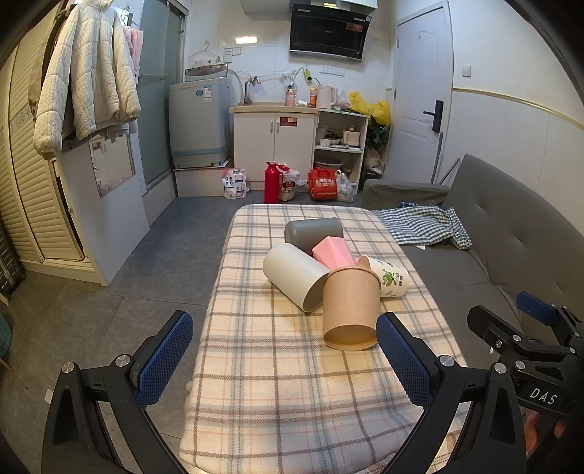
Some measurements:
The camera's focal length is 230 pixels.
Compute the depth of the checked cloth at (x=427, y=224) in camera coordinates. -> 35.8 inches
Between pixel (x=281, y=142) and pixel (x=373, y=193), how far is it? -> 41.8 inches
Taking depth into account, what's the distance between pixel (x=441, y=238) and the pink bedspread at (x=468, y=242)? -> Can't see any pink bedspread
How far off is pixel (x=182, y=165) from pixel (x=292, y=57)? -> 59.9 inches
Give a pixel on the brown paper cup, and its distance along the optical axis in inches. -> (x=350, y=310), 9.8 inches
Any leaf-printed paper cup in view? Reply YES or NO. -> YES
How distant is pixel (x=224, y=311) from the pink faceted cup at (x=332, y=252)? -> 7.7 inches
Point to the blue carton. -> Blue carton not found
